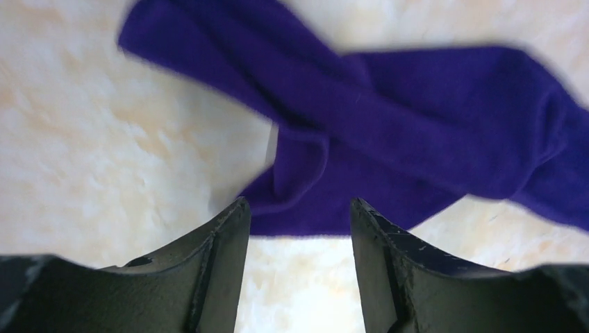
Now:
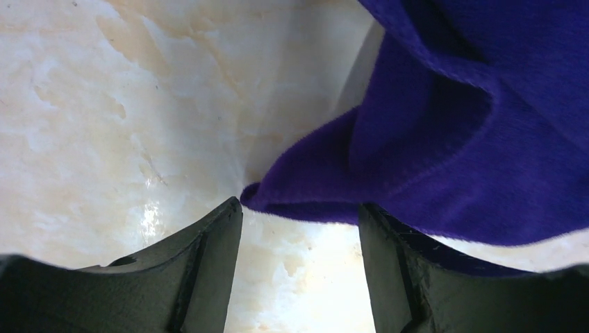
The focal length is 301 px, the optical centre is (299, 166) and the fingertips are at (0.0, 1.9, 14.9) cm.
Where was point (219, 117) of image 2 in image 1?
[200, 179]
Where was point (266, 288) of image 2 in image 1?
[243, 304]
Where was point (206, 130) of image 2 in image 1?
[193, 188]
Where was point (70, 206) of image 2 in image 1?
[102, 253]
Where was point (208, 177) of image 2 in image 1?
[194, 219]
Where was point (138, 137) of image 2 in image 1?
[152, 197]
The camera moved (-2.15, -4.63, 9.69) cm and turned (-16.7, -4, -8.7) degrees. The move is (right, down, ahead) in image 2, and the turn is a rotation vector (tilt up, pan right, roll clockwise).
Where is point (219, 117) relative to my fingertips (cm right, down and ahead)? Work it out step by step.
Same point in image 1: (200, 179)
Lens distortion: small
Without the rotation = (200, 179) rotated by (16.7, 4, 8.7) degrees = (226, 77)
Shift in y = 77 - 117 = -40 px
Pixels from centre = 77 - 166 = -89 px
Depth = (focal length × move down - pixels from centre × move ahead) / shift = (301 × (-4.63) - (-89) × 9.69) / (-40) = (-1393.63 - (-862.41)) / (-40) = -531.22 / (-40) = 13.3 cm
Right of the camera = (x - centre x) × depth / focal length = (219 - 299) × 13.3 / 301 = -3.5 cm
Down from the camera = (y - centre y) × depth / focal length = (117 - 166) × 13.3 / 301 = -2.2 cm
From the fingertips = (right, down, depth) - fingertips = (-3.5, -2.2, 13.3) - (0.0, 1.9, 14.9) = (-3.5, -4.1, -1.6) cm
Between the fingers? no
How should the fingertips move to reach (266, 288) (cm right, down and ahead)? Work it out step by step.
Same point in image 1: (243, 304)
Lens distortion: small
Without the rotation = (243, 304) rotated by (16.7, 4, 8.7) degrees = (256, 200)
Shift in y = 200 - 288 = -88 px
Pixels from centre = 200 - 166 = 34 px
Depth = (focal length × move down - pixels from centre × move ahead) / shift = (301 × (-4.63) - 34 × 9.69) / (-88) = (-1393.63 - 329.46) / (-88) = -1723.09 / (-88) = 19.6 cm
Right of the camera = (x - centre x) × depth / focal length = (266 - 299) × 19.6 / 301 = -2.1 cm
Down from the camera = (y - centre y) × depth / focal length = (288 - 166) × 19.6 / 301 = 7.9 cm
From the fingertips = (right, down, depth) - fingertips = (-2.1, 7.9, 19.6) - (0.0, 1.9, 14.9) = (-2.1, 6.0, 4.7) cm
Between the fingers? no
